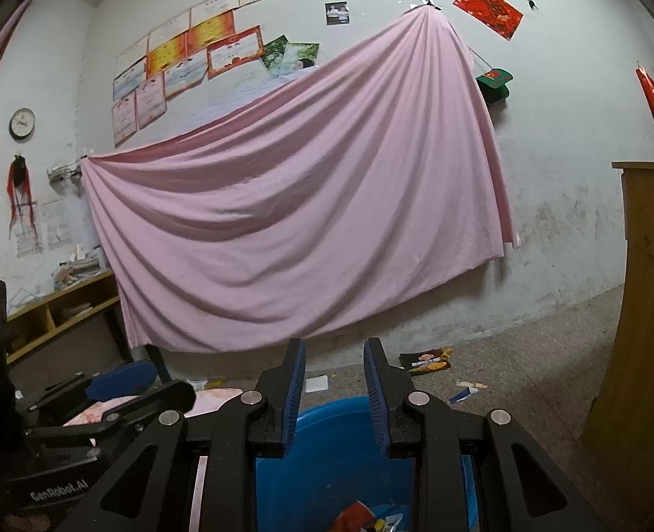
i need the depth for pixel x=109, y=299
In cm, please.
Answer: 104.9 cm
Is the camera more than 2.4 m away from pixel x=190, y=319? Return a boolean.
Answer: false
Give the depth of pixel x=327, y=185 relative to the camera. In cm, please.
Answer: 96.5 cm
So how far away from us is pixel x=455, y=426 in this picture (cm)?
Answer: 6.2 cm
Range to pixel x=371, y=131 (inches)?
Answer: 35.4 in
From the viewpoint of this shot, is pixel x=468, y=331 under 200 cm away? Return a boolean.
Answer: true
